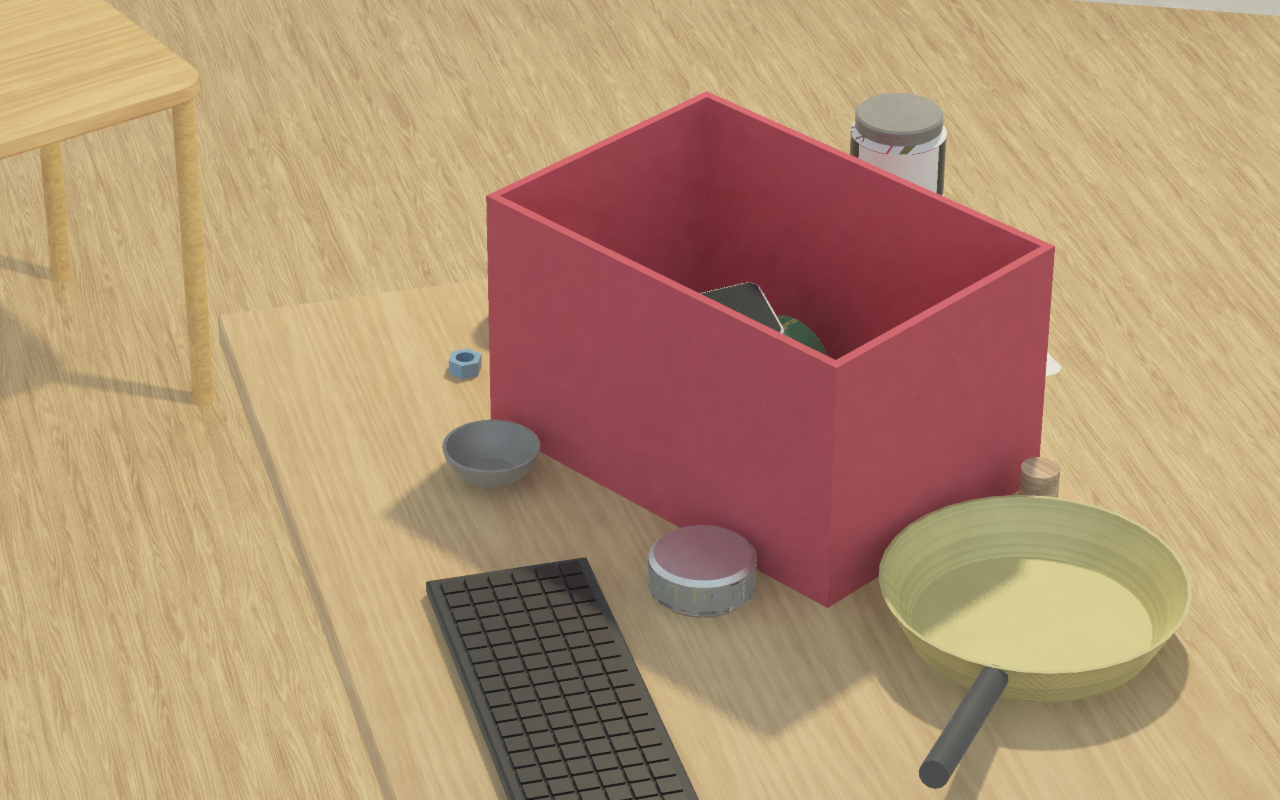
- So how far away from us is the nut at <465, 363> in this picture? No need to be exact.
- 3.2 meters
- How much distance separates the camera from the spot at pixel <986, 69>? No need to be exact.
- 5.5 meters
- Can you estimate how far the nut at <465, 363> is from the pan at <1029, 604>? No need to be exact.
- 0.6 meters
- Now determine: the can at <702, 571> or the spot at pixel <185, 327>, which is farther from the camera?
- the spot at pixel <185, 327>
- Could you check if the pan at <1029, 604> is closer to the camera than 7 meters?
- yes
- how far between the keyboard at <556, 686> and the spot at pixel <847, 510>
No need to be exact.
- 0.3 meters
